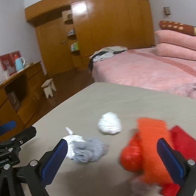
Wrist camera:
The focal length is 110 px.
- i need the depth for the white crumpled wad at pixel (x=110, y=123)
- 9.8 in
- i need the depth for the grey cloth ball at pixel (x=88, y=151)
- 7.3 in
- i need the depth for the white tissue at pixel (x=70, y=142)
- 8.3 in
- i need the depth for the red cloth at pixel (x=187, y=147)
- 6.9 in
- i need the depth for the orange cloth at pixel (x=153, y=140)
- 6.7 in
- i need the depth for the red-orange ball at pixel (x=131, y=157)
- 6.8 in
